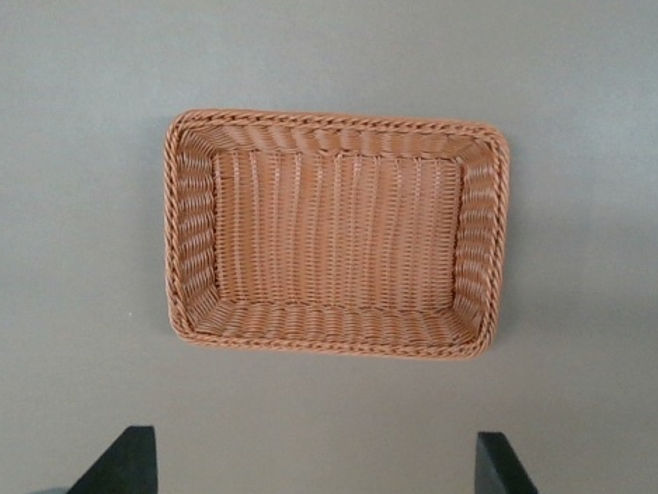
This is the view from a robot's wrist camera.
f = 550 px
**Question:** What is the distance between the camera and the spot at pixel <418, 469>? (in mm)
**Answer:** Somewhere near 653 mm.

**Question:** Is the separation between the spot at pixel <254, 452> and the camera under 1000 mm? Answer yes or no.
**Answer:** yes

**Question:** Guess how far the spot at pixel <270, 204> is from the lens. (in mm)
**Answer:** The depth is 613 mm.

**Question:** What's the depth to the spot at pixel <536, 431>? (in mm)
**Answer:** I'd estimate 637 mm.

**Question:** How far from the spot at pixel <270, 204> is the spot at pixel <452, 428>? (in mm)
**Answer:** Somewhere around 343 mm.

